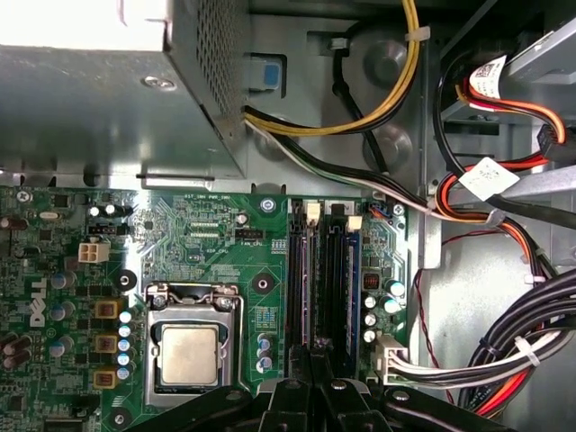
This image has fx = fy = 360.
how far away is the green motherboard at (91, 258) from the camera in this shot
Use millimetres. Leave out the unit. 182
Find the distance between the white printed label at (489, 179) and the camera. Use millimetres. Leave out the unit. 128
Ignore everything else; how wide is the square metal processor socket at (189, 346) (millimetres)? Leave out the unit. 30
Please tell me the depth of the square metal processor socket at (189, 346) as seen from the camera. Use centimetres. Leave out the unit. 18.8
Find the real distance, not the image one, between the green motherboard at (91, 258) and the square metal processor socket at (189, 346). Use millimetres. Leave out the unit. 68
